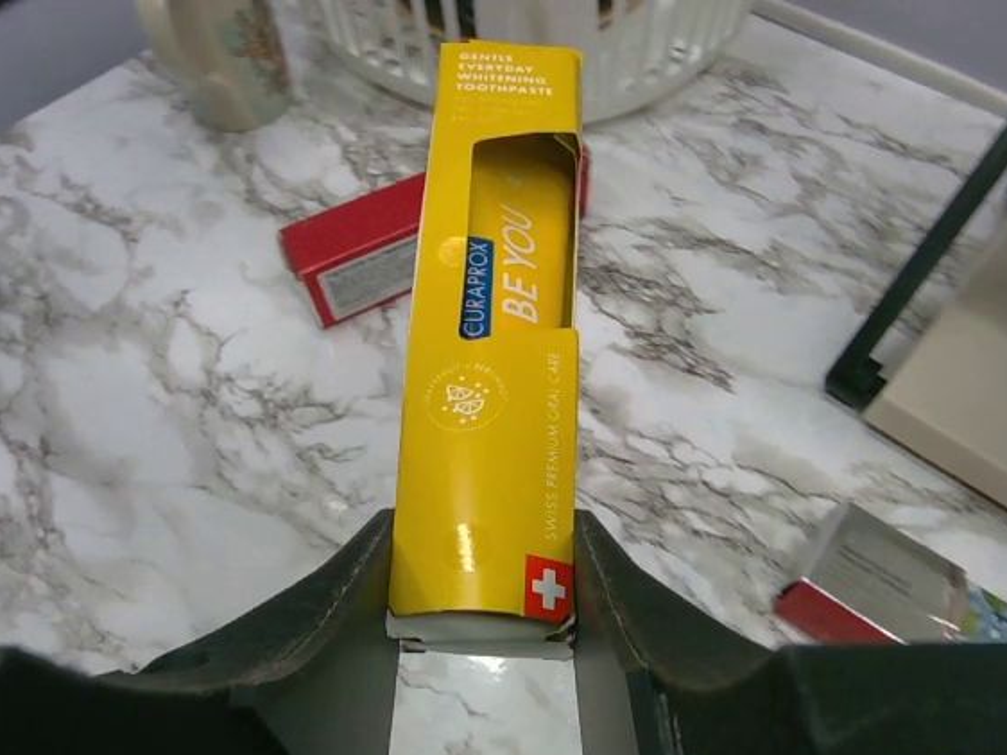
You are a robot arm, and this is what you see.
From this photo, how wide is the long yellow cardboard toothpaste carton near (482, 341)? About 1.4 inches.
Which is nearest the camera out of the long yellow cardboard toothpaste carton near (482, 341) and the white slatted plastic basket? The long yellow cardboard toothpaste carton.
